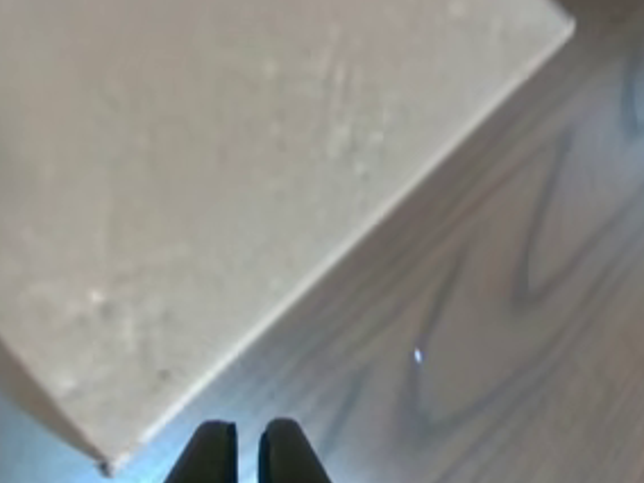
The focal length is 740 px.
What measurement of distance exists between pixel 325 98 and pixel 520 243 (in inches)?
8.70

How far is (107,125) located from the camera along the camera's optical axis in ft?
0.635

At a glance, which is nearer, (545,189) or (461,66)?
(461,66)

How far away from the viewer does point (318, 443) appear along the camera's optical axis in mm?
347

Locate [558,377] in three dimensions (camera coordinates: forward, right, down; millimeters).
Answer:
(429, 130, 75)

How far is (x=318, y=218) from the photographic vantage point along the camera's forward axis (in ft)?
0.738

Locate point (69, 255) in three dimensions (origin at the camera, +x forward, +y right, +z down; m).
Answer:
(0.187, -0.066, 0.004)

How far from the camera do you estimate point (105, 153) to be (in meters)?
0.193

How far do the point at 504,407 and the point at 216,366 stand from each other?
0.242 m

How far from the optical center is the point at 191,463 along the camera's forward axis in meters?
0.080

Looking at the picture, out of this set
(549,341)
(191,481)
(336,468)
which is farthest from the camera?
(549,341)

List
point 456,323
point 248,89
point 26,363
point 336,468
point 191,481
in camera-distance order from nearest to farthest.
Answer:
point 191,481
point 26,363
point 248,89
point 336,468
point 456,323

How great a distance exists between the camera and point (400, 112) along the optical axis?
24.3cm

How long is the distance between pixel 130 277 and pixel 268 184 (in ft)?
0.163

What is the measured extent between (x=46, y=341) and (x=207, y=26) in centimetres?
10.0

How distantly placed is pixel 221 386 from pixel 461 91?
160mm

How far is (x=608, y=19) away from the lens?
0.464 metres

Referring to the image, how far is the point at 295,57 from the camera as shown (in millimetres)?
225

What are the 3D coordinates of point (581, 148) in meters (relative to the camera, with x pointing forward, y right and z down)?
(0.446, 0.150, -0.055)

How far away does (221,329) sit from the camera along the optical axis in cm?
20.7

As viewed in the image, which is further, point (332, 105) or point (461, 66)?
point (461, 66)

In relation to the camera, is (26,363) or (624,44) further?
(624,44)

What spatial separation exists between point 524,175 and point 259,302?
0.251m
